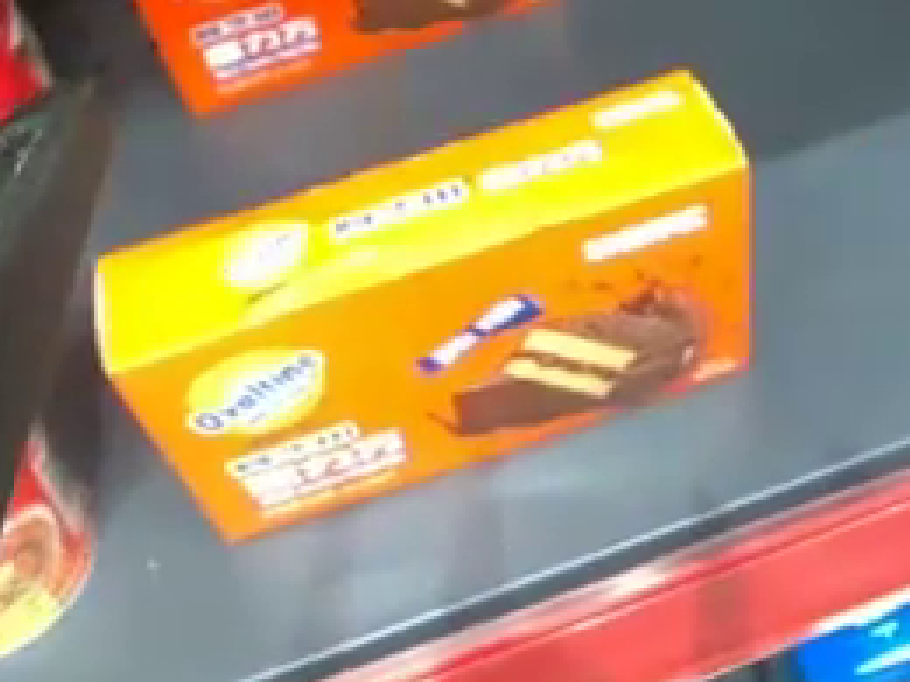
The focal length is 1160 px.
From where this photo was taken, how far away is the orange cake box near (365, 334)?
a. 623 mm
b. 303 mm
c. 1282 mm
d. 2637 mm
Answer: b
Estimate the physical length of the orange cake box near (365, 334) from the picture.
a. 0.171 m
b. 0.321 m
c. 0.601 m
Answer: a
